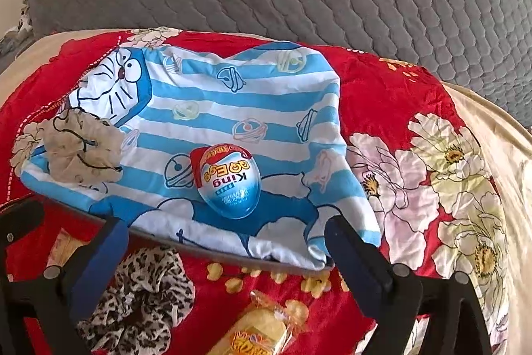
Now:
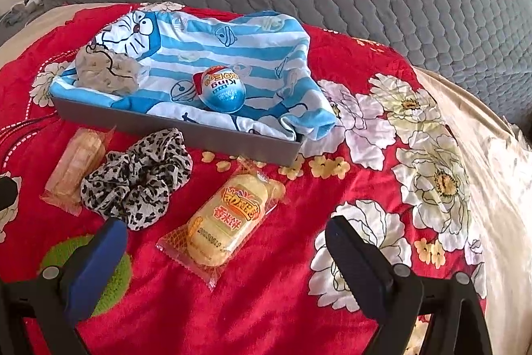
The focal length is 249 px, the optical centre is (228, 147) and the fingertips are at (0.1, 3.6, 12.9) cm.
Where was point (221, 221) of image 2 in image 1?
out of view
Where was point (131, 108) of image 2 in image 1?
[112, 213]
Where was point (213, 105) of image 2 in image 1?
[216, 206]
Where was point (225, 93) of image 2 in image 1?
[232, 195]
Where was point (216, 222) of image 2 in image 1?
out of view
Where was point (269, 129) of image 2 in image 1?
[292, 256]
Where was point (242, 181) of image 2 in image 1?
[256, 321]
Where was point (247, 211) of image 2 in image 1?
out of view
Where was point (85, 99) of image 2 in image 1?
[59, 197]
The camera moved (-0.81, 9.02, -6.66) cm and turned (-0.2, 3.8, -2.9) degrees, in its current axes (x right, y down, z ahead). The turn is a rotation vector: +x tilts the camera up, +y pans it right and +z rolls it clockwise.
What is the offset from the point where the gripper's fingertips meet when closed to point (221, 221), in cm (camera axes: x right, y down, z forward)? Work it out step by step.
Same point in image 1: out of view, so can't triangulate
Depth ≈ 18.0 cm
Right of the camera ≈ -0.5 cm
Down from the camera ≈ 5.5 cm
Offset = (right, down, depth) - fingertips = (-0.5, 5.5, 18.0) - (0.1, 3.6, 12.9) = (-0.6, 1.9, 5.1) cm
Is that point where the fingertips would close? no
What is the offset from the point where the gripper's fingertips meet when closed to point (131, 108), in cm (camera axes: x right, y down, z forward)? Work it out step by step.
Same point in image 1: (112, 213)
Lens distortion: too large to triangulate
Depth ≈ 24.2 cm
Right of the camera ≈ -10.1 cm
Down from the camera ≈ -4.1 cm
Offset = (right, down, depth) - fingertips = (-10.1, -4.1, 24.2) - (0.1, 3.6, 12.9) = (-10.2, -7.7, 11.3) cm
Is that point where the fingertips would close? no
